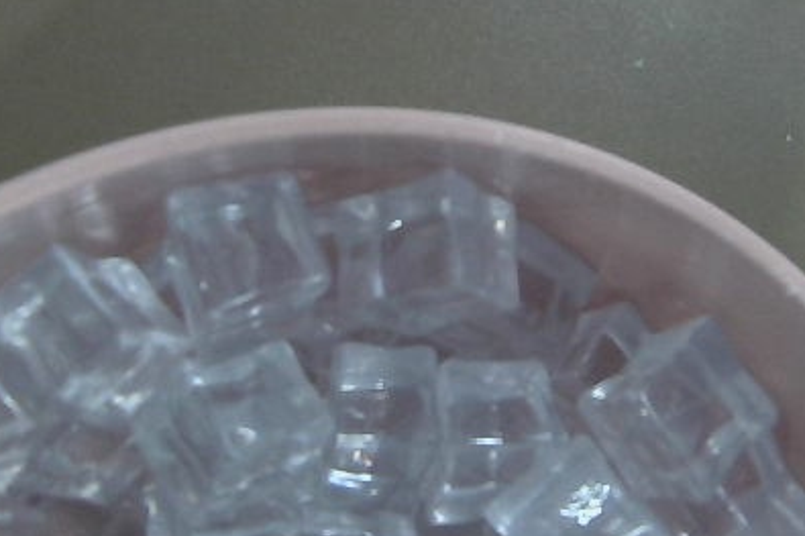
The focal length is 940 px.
teleop here, will the ice at [496, 404] fit between the pads at 30mm open? Yes or no?
=> Yes.
